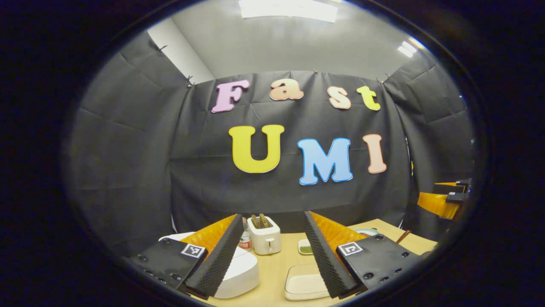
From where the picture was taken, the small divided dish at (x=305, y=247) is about 22 inches away.
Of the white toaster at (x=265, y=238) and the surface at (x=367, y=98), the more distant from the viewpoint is the surface at (x=367, y=98).
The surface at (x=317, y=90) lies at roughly 38 inches from the camera.
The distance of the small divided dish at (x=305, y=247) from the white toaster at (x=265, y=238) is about 10 inches.
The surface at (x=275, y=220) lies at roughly 31 inches from the camera.
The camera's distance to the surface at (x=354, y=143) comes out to 33 inches.
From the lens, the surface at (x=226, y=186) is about 33 inches away.
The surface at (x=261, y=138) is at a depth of 36 inches.
